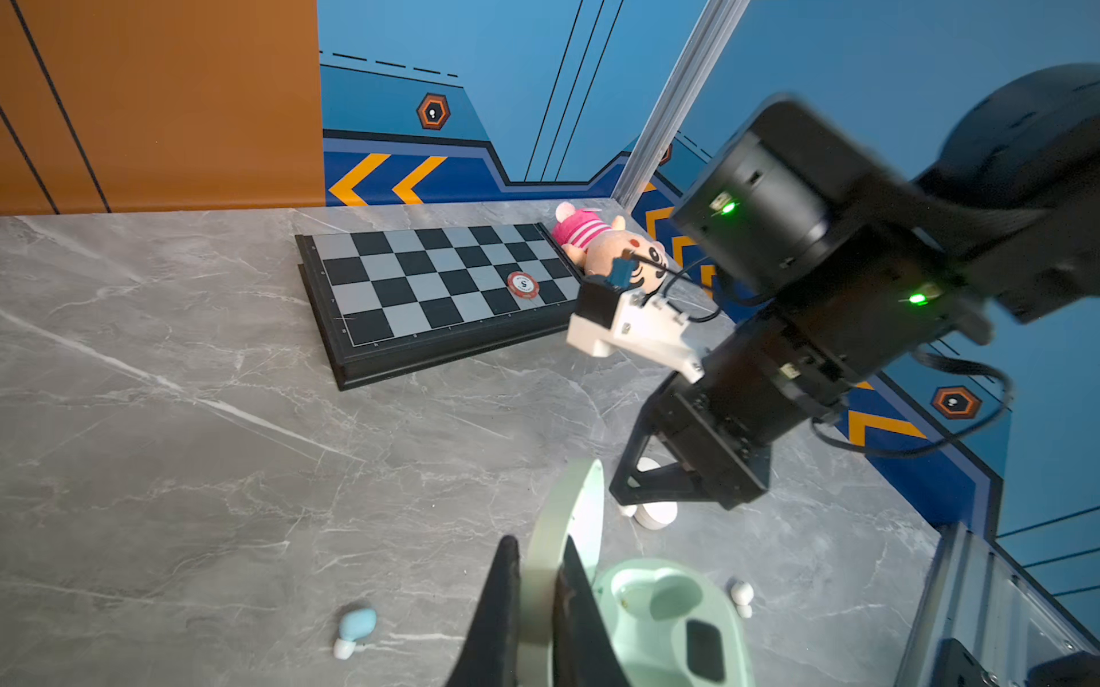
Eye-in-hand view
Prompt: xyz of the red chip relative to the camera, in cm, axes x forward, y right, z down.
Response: (46.2, -1.8, -6.1)

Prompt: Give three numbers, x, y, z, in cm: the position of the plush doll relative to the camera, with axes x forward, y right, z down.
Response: (54.3, 8.1, -12.5)

